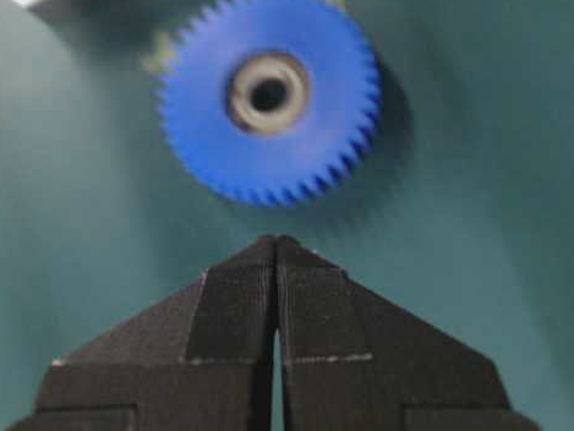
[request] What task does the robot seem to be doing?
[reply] Reaching for a gear
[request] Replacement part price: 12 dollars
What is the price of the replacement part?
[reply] 12 dollars
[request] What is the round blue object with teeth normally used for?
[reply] It is normally used to pass turning motion from one machine part to another.
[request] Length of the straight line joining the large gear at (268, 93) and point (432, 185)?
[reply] Best guess: 7.1 cm.
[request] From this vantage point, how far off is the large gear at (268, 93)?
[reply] That's 30.6 cm.
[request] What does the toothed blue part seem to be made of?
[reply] Plastic
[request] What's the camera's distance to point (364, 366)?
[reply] About 9.0 cm from the camera.
